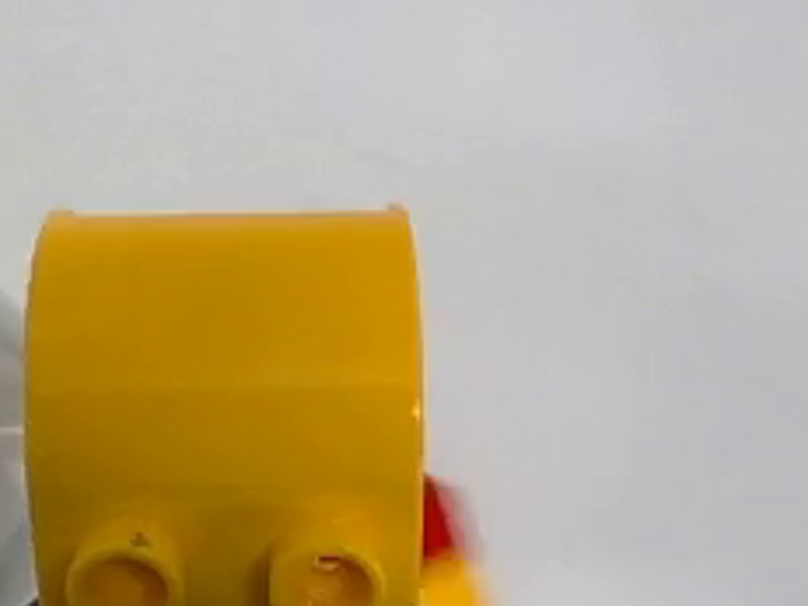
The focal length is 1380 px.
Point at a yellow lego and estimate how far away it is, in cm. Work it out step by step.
Position in the image: (222, 369)
Opposite edges: (34, 527), (422, 523)
Size in the image = sqrt((422 - 34)^2 + (527 - 523)^2) = 388 px
True size: about 3.1 cm
Depth = focal length * true size / size in the image = 1380 * 3.1 / 388 = 11.0 cm
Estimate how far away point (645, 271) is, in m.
0.41
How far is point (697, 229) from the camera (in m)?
0.42
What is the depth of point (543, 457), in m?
0.40
